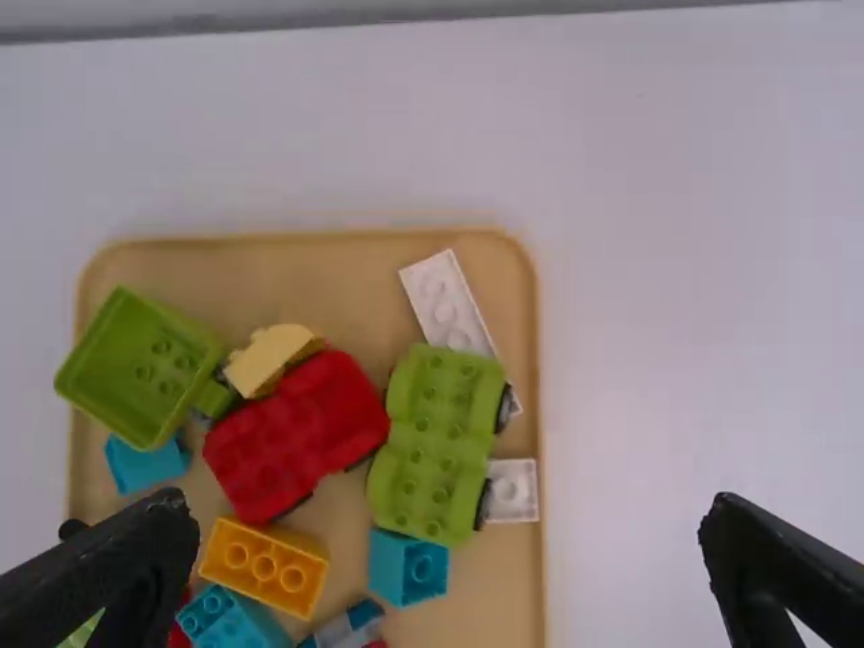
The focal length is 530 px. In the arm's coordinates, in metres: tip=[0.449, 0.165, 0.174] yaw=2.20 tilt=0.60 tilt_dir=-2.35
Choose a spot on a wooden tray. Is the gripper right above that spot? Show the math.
Wooden tray: at (486, 594)
Where the gripper would land: (483, 443)
Error right in the picture ~ -0.001 m
Error up in the picture ~ -0.082 m
Picture right, in the arm's axes = (cos(yaw), sin(yaw)) = (cos(2.20), sin(2.20)) = (-0.589, 0.808)
Picture up, in the arm's axes = (-sin(yaw), cos(yaw)) = (-0.808, -0.589)
Move = error right * picture right + error up * picture up = -0.001 * (-0.589, 0.808) + (-0.082) * (-0.808, -0.589) = (0.067, 0.047) m
New position = tip + move = (0.449, 0.165) + (0.067, 0.047) = (0.516, 0.212) m
Distance to move = sqrt(0.067**2 + 0.047**2) = 0.082 m
Lined up (within 0.02 m)? 0.082 >= 0.02, so no
